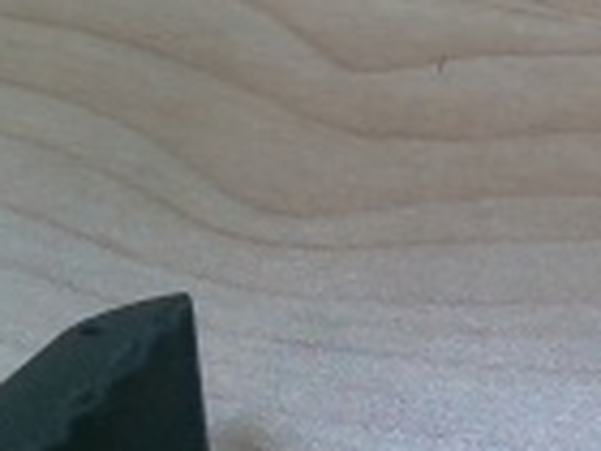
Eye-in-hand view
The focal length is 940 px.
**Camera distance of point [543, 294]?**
Approximately 4.3 in.

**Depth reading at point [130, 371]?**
Approximately 3.1 in.

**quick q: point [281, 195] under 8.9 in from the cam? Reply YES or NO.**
YES.

